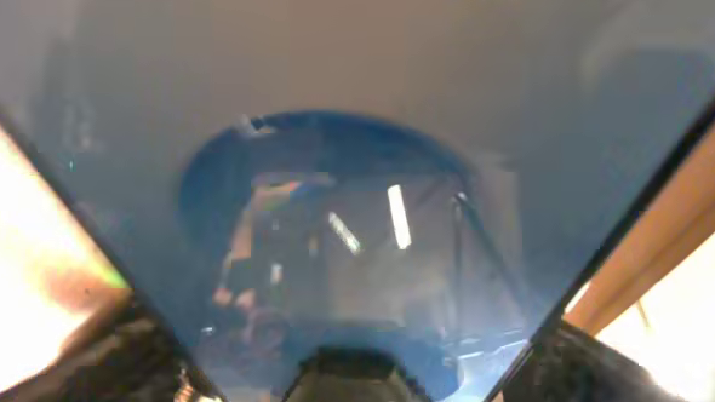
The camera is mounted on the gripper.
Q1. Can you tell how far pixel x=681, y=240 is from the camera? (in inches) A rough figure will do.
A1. Around 29 inches

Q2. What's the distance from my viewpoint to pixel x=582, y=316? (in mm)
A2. Around 883 millimeters

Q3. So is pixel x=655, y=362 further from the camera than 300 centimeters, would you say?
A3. No

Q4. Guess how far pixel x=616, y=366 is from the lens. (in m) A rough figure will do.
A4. Around 0.07 meters

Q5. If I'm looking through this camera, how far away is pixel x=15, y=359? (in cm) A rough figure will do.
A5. Around 33 centimeters

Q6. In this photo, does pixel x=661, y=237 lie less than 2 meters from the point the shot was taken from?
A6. Yes

